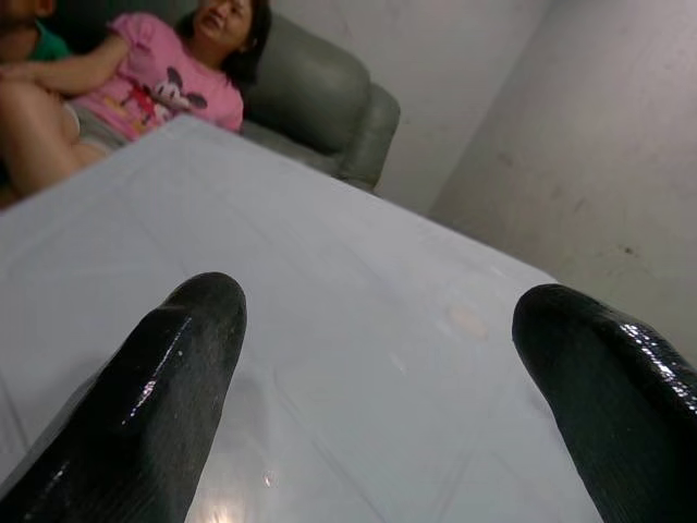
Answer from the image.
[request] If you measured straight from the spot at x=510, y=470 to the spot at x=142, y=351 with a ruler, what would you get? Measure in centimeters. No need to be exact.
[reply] 28
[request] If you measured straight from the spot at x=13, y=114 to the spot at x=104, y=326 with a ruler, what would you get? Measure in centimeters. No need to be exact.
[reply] 82
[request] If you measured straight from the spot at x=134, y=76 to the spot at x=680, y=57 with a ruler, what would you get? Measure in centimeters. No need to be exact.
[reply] 130
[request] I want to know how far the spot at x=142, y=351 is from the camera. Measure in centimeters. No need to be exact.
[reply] 7
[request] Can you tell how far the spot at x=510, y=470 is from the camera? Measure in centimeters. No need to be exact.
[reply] 28
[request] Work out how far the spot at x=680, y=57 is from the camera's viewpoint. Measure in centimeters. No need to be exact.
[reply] 103
